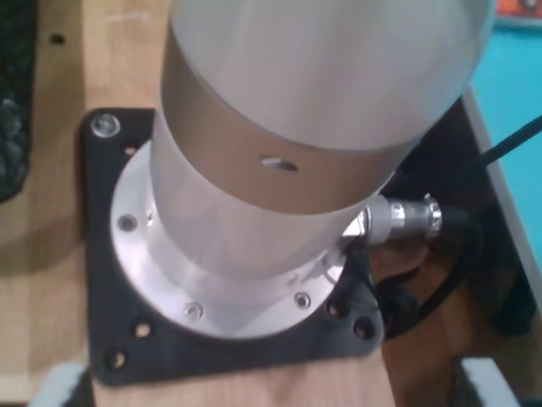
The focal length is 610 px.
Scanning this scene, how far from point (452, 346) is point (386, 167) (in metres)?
1.021

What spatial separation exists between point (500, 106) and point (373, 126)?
0.270 metres

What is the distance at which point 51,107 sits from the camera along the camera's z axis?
336 millimetres

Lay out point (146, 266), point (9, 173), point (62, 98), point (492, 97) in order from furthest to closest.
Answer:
point (492, 97) > point (62, 98) > point (146, 266) > point (9, 173)

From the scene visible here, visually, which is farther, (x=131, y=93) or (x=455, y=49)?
(x=131, y=93)

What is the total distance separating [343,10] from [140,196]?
189 mm

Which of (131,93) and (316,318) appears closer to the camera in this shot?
(316,318)

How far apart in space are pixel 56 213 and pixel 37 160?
1.26 inches

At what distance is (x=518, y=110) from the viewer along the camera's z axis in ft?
1.331

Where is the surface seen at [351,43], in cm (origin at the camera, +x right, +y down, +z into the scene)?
(1.9, -3.7, 14.4)

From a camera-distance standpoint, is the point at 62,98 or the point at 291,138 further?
the point at 62,98

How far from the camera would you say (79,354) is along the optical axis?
0.282 meters

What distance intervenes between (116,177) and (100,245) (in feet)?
0.128

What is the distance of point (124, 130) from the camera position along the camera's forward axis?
334 mm

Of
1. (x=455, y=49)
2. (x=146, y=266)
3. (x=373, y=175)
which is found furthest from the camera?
(x=146, y=266)

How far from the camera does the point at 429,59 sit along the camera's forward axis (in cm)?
15.1

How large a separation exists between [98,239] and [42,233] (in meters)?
0.028

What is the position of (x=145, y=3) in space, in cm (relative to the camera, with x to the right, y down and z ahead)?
(-7.6, -12.1, 37.8)

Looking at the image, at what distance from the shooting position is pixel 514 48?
0.430 metres

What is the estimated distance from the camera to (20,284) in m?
0.290

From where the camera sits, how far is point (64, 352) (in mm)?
281

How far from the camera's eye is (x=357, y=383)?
0.307 meters

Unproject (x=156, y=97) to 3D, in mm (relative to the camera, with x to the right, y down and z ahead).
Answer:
(-65, -60, 352)
